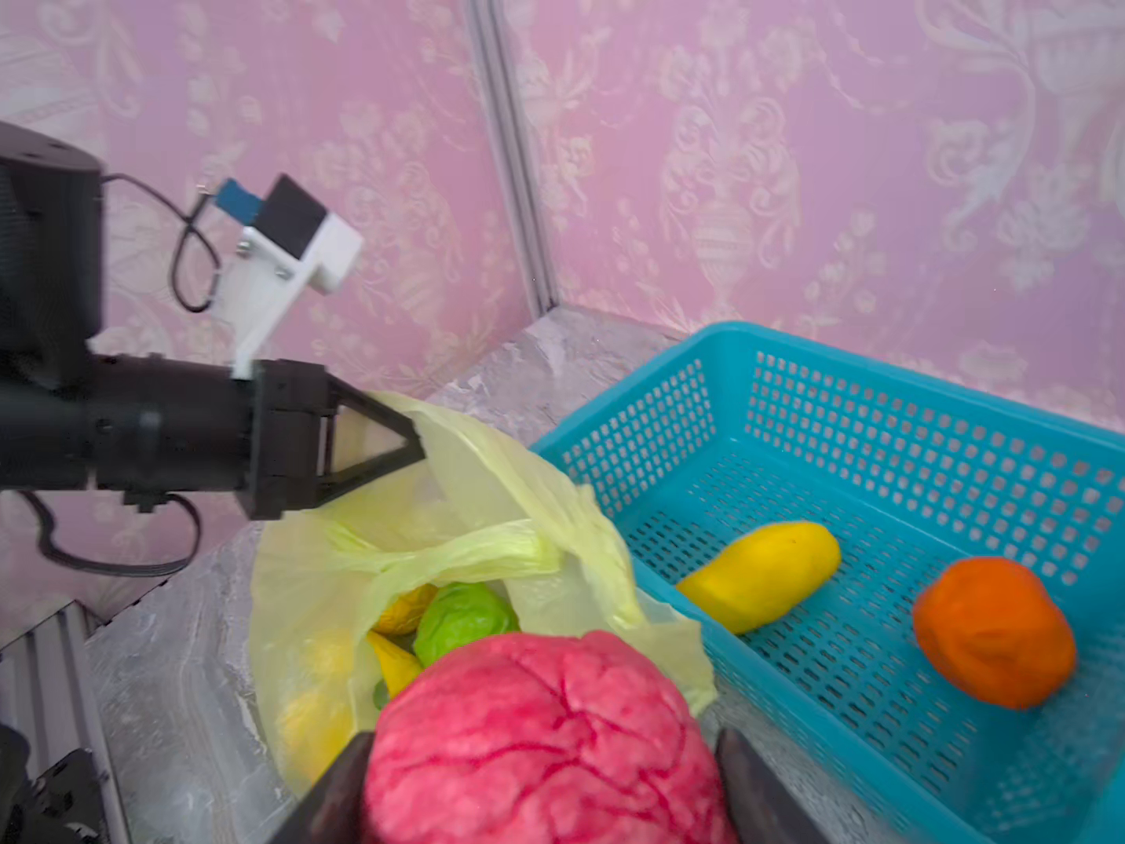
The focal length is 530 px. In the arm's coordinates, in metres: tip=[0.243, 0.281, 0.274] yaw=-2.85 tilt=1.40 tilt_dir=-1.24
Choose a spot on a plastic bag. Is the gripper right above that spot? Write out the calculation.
Plastic bag: at (326, 551)
Going straight down, the gripper lands at: (536, 760)
Gap right in the image ≈ -0.157 m
Gap up in the image ≈ 0.186 m
Image right, in the arm's axes = (cos(yaw), sin(yaw)) = (cos(-2.85), sin(-2.85)) = (-0.958, -0.287)
Image up, in the arm's axes = (-sin(yaw), cos(yaw)) = (0.287, -0.958)
Move = gap right × image right + gap up × image up = -0.157 × (-0.958, -0.287) + 0.186 × (0.287, -0.958) = (0.204, -0.133) m
Goal = tip + move = (0.243, 0.281) + (0.204, -0.133) = (0.447, 0.148) m
Length of the move = √(0.204² + (-0.133)²) = 0.244 m
Lined up (within 0.02 m)? 0.244 ≥ 0.02, so no
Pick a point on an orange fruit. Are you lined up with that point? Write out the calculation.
Orange fruit: at (995, 639)
Going straight down, the gripper lands at: (536, 760)
Gap right in the image ≈ 0.207 m
Gap up in the image ≈ 0.124 m
Image right, in the arm's axes = (cos(yaw), sin(yaw)) = (cos(-2.85), sin(-2.85)) = (-0.958, -0.287)
Image up, in the arm's axes = (-sin(yaw), cos(yaw)) = (0.287, -0.958)
Move = gap right × image right + gap up × image up = 0.207 × (-0.958, -0.287) + 0.124 × (0.287, -0.958) = (-0.163, -0.178) m
Goal = tip + move = (0.243, 0.281) + (-0.163, -0.178) = (0.080, 0.103) m
Length of the move = √((-0.163)² + (-0.178)²) = 0.241 m
Lined up (within 0.02 m)? 0.241 ≥ 0.02, so no
